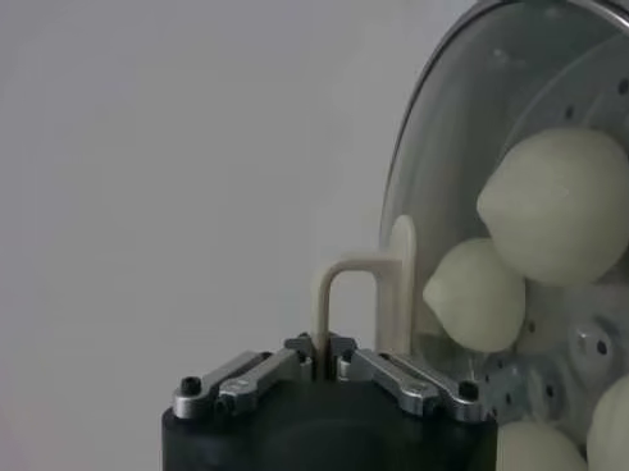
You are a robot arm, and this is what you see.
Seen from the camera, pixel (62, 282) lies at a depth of 49.5 cm.
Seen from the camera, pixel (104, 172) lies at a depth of 48.9 cm.
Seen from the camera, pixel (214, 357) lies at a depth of 52.2 cm.
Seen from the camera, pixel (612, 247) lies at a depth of 19.1 cm.
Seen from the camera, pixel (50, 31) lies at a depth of 47.1 cm.
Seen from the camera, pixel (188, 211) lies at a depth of 50.7 cm.
